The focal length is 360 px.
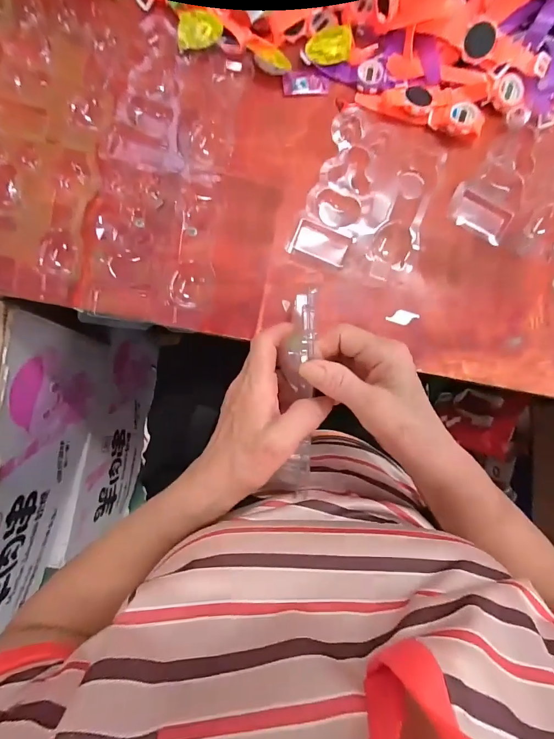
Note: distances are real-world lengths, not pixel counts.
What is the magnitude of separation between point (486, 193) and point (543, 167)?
77 millimetres

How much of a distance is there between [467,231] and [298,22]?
30.8cm

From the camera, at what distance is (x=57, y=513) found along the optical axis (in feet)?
2.206

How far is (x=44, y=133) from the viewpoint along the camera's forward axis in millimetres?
394

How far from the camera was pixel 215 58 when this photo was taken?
41.3cm

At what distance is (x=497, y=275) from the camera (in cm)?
41.0

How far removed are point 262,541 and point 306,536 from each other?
3.1 centimetres

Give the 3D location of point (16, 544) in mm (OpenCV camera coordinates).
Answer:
(-402, 269, 560)

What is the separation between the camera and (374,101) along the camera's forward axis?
42.2 cm

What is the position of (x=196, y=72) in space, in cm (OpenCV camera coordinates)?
(-9.1, -33.6, 41.1)

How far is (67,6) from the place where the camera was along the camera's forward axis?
413mm

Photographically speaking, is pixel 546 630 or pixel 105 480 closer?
pixel 546 630

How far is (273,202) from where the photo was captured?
1.343ft

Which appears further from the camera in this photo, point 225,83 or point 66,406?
point 66,406

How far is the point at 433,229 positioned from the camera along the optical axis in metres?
0.403

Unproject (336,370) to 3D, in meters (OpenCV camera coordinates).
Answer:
(0.040, 0.001, 0.246)

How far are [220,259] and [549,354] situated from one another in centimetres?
37.9

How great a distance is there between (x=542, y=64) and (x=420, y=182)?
185 millimetres

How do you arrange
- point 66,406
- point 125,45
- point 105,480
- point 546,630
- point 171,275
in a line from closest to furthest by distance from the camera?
point 546,630 → point 171,275 → point 125,45 → point 66,406 → point 105,480

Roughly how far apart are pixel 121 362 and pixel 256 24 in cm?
63.4

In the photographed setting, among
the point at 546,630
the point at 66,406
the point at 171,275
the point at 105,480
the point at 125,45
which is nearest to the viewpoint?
the point at 546,630

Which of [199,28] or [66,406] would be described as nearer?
[199,28]

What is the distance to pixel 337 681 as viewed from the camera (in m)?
0.155
